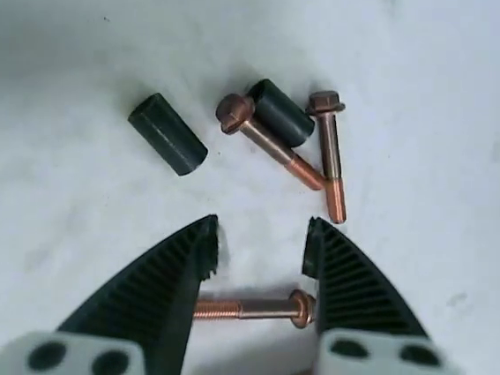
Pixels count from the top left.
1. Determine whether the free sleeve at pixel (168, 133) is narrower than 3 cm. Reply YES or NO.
YES.
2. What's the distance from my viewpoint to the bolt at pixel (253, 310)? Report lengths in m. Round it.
I'd estimate 0.21 m.
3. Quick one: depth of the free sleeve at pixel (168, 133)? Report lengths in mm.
Roughly 167 mm from the viewpoint.
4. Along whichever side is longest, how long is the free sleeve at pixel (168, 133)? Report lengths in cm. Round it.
Somewhere around 4 cm.
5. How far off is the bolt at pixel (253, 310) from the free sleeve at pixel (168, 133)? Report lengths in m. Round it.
About 0.11 m.
